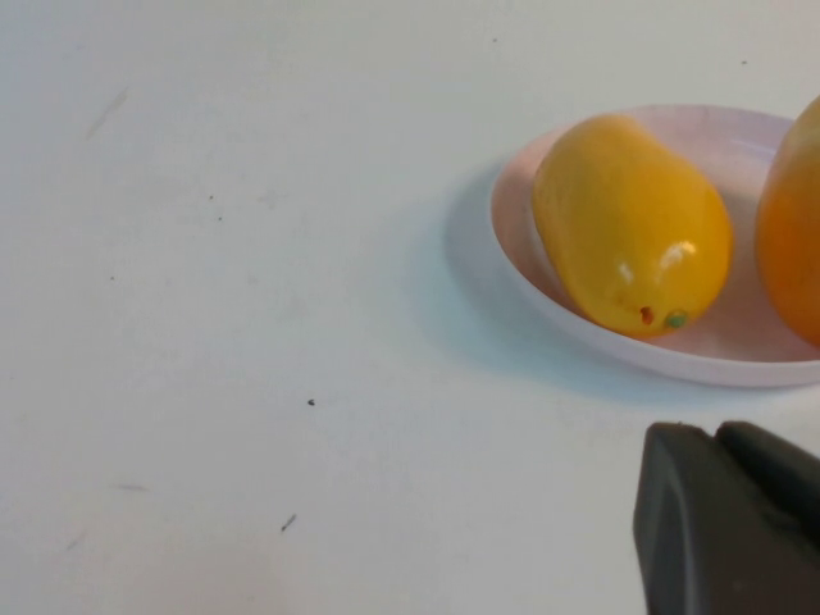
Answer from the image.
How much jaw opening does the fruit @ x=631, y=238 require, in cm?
6.5 cm
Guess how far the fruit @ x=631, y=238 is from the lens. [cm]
27.5 cm
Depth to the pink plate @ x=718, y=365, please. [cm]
27.2 cm
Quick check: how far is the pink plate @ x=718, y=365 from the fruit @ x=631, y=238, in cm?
5.3 cm
